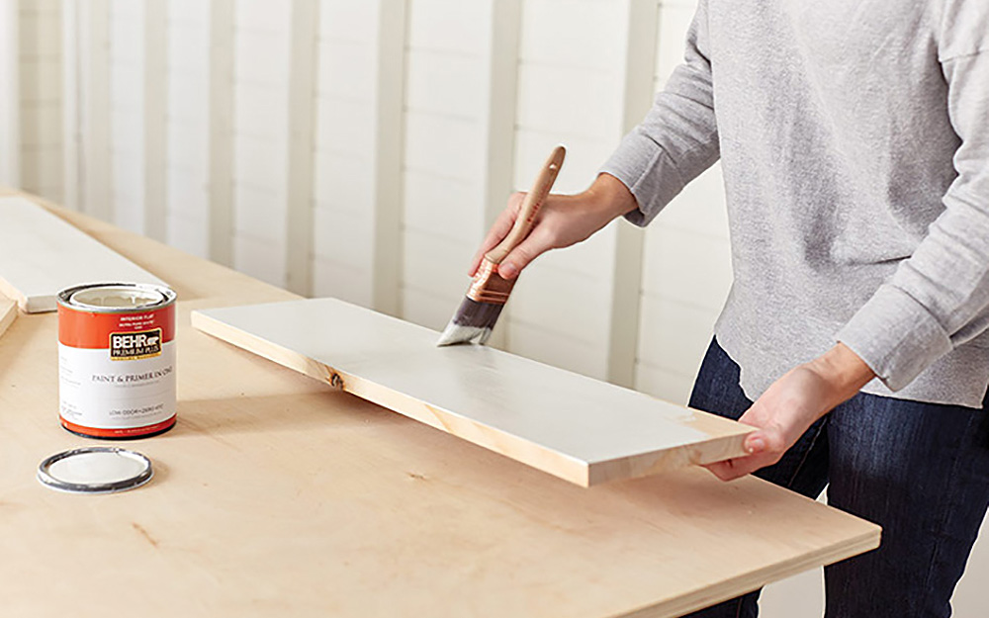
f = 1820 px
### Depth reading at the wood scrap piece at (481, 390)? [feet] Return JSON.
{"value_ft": 5.4}

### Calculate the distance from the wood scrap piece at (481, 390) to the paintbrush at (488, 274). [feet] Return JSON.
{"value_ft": 0.5}

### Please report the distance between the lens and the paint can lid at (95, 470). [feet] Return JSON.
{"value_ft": 5.1}

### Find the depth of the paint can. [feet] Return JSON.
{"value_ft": 5.3}

